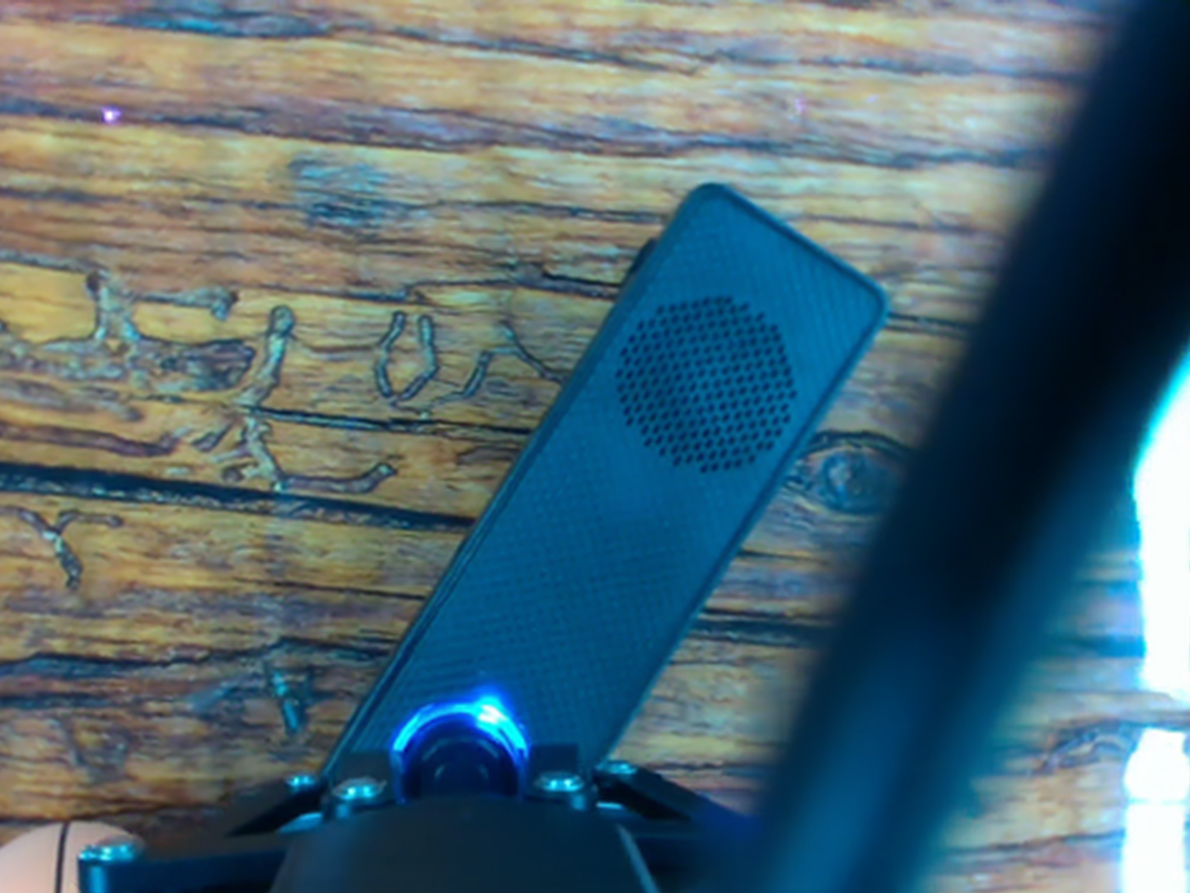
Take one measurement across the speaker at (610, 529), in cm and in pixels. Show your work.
Real size ≈ 5.7 cm
Edges: (514, 469), (707, 591)
Apparent size = √((707 - 514)² + (591 - 469)²) = 228 px
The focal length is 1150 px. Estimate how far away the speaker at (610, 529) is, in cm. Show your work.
Depth = focal length × real size / apparent size = 1150 × 5.7 / 228 = 28.8 cm
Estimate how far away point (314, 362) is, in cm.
33.1
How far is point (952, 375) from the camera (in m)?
0.350
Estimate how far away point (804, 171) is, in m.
0.343
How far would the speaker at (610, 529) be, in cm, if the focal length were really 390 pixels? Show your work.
Depth = focal length × real size / apparent size = 390 × 5.7 / 228 = 9.8 cm
